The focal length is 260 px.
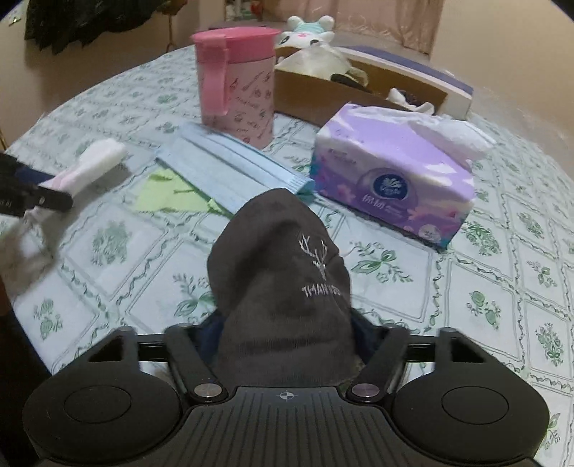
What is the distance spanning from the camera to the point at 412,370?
12.8 centimetres

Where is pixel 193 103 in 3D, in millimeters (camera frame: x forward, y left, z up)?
(367, 148, 230)

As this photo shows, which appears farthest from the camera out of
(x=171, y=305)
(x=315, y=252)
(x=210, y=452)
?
(x=171, y=305)

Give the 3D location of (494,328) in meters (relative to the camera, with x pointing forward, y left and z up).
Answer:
(0.159, -0.166, -0.063)

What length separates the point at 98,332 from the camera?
0.146 meters

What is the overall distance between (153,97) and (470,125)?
488 millimetres

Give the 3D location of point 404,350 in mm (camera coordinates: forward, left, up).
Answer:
(74, -37, -32)

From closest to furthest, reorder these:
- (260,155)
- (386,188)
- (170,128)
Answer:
(386,188) → (260,155) → (170,128)

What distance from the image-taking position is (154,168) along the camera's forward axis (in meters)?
0.257

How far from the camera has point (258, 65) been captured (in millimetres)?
215

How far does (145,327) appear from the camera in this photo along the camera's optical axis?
0.154 m

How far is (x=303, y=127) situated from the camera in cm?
32.6

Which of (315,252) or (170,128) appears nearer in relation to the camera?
(315,252)

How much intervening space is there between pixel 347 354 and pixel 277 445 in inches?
2.68

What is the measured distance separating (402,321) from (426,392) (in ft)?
0.396

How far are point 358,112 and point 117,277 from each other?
24.3 cm

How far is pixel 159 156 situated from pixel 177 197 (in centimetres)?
7.7

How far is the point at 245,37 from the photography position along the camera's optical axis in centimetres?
18.3

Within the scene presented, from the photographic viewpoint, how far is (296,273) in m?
0.115

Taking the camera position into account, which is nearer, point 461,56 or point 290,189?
point 290,189

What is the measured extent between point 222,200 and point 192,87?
35.7cm

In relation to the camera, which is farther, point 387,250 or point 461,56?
point 461,56

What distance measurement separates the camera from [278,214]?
0.129 metres
